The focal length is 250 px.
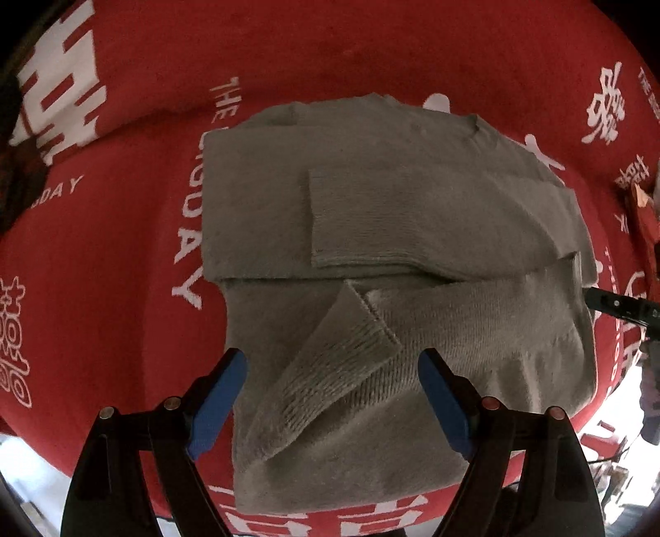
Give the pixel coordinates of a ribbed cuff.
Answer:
[347, 351]

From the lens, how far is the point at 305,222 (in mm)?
178

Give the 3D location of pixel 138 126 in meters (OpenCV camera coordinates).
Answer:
(-0.246, -0.195, 0.214)

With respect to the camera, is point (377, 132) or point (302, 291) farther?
point (377, 132)

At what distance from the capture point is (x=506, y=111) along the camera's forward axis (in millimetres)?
244

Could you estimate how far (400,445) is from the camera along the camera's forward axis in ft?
0.43

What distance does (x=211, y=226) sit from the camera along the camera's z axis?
0.18 m

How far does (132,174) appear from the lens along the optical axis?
211mm

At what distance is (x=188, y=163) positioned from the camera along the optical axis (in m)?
0.23

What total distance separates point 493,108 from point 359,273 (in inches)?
12.71

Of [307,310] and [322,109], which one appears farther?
[322,109]

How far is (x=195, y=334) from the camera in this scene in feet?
0.59

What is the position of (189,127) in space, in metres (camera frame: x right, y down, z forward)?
(-0.172, -0.185, 0.238)

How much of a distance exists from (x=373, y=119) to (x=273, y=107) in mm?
107

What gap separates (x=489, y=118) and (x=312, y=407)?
412 mm

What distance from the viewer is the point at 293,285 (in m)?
0.17

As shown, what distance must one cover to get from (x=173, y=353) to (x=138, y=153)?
0.788 feet

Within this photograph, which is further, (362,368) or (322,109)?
(322,109)
